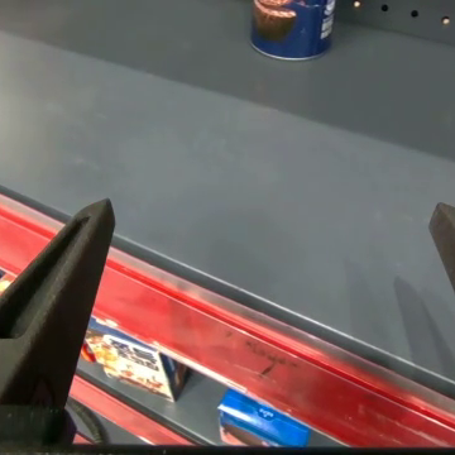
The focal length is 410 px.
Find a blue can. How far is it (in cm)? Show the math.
Location: (292, 25)
Edge pixels: (252, 30), (331, 30)
Span in pixels = 331 − 252 = 79 px
Actual span ≈ 6.0 cm
Depth = focal length × actual span / span in pixels = 410 × 6.0 / 79 = 31.1 cm
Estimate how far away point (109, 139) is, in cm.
25.9
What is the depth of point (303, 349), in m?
0.179
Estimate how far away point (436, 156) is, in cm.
25.3
